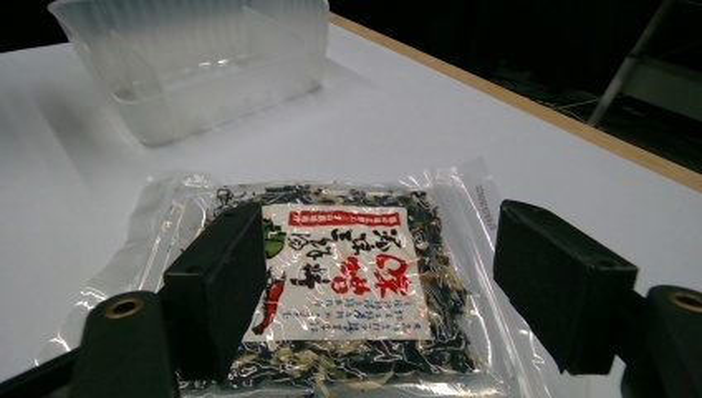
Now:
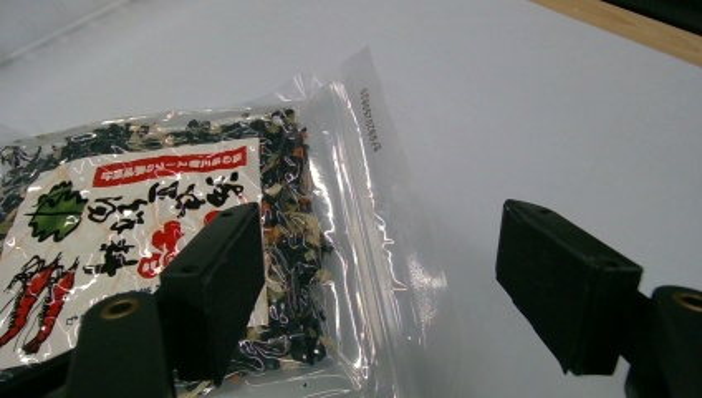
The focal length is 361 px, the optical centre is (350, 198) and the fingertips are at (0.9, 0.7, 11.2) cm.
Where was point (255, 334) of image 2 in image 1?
[422, 346]
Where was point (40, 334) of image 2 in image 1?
[264, 321]
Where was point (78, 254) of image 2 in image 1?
[285, 269]
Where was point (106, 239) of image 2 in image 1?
[305, 262]
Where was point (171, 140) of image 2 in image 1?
[340, 200]
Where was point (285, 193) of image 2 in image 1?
[431, 249]
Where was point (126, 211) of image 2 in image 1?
[317, 245]
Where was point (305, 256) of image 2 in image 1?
[451, 295]
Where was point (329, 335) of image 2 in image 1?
[477, 354]
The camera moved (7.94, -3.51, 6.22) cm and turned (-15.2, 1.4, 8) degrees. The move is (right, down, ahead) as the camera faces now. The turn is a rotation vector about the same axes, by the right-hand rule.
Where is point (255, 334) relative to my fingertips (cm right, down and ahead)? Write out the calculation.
Same point in image 1: (422, 346)
Lens distortion: small
Without the rotation = (422, 346) rotated by (15.2, -1.4, -8) degrees = (421, 233)
Parallax in x = 421 - 255 = 166 px
Pixels from centre = 421 - 350 = 71 px
Depth = (focal length · move right - pixels from centre · move ahead) / parallax = (361 · 7.94 - 71 · 6.22) / 166 = (2866.34 - 441.62) / 166 = 2424.72 / 166 = 14.6 cm
Right of the camera = (x - centre x) · depth / focal length = (255 - 350) · 14.6 / 361 = -3.8 cm
Down from the camera = (y - centre y) · depth / focal length = (334 - 198) · 14.6 / 361 = 5.5 cm
Offset = (right, down, depth) - fingertips = (-3.8, 5.5, 14.6) - (0.9, 0.7, 11.2) = (-4.7, 4.8, 3.4) cm
Between the fingers? no
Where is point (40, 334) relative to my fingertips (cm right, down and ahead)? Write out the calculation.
Same point in image 1: (264, 321)
Lens distortion: small
Without the rotation = (264, 321) rotated by (15.2, -1.4, -8) degrees = (270, 232)
Parallax in x = 270 - 40 = 230 px
Pixels from centre = 270 - 350 = -80 px
Depth = (focal length · move right - pixels from centre · move ahead) / parallax = (361 · 7.94 - (-80) · 6.22) / 230 = (2866.34 - (-497.6)) / 230 = 3363.94 / 230 = 14.6 cm
Right of the camera = (x - centre x) · depth / focal length = (40 - 350) · 14.6 / 361 = -12.5 cm
Down from the camera = (y - centre y) · depth / focal length = (334 - 198) · 14.6 / 361 = 5.5 cm
Offset = (right, down, depth) - fingertips = (-12.5, 5.5, 14.6) - (0.9, 0.7, 11.2) = (-13.4, 4.8, 3.4) cm
Between the fingers? no
